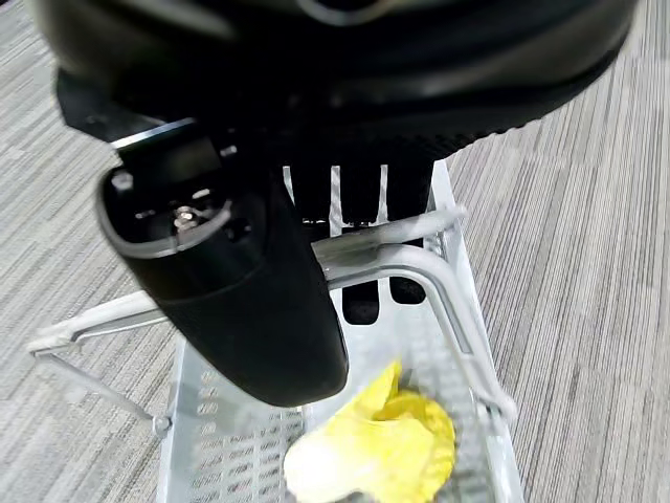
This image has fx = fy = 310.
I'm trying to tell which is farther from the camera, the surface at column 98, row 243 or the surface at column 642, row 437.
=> The surface at column 98, row 243
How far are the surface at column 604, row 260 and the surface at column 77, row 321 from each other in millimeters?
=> 828 mm
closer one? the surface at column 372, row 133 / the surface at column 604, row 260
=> The surface at column 372, row 133
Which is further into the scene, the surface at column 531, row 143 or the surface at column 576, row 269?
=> The surface at column 531, row 143
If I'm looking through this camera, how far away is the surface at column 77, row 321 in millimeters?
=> 158 mm
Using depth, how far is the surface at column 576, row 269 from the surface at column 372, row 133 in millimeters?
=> 755 mm
